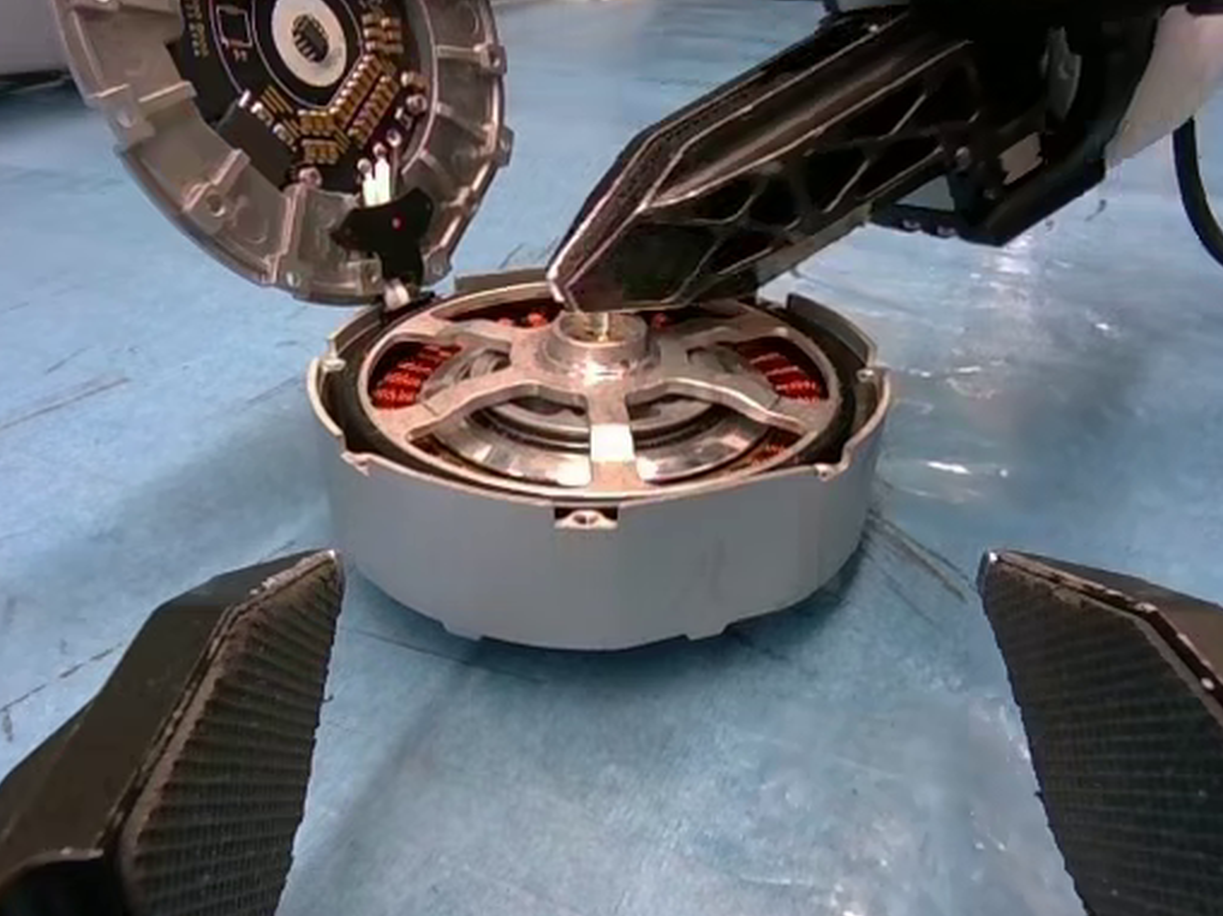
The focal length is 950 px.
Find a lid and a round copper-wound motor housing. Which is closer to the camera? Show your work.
Lid: pixel (291, 82), depth: about 15.8 cm
Round copper-wound motor housing: pixel (553, 479), depth: about 13.4 cm
Compare the depths: 13.4 < 15.8
Answer: round copper-wound motor housing
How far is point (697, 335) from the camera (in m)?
0.162
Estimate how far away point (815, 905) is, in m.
0.110
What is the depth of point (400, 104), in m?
0.173
